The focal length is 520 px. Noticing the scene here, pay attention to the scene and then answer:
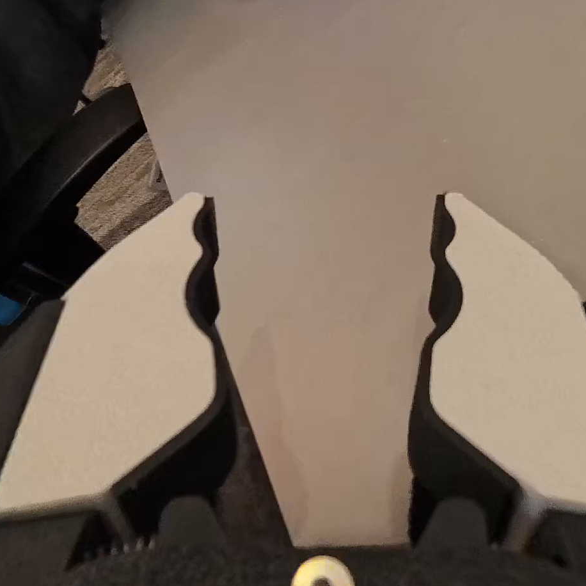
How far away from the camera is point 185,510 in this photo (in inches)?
2.49

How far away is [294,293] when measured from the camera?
0.231m

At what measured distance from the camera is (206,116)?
0.329m

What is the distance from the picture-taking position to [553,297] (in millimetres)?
89

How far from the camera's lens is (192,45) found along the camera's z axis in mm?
379

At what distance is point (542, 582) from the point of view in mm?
52

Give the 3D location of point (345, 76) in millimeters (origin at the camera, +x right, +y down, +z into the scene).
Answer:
(31, -122, 270)

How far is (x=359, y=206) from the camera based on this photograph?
0.753 feet

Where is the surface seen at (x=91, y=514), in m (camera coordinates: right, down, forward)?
(-0.023, 0.025, 0.065)

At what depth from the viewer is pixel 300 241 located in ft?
0.793
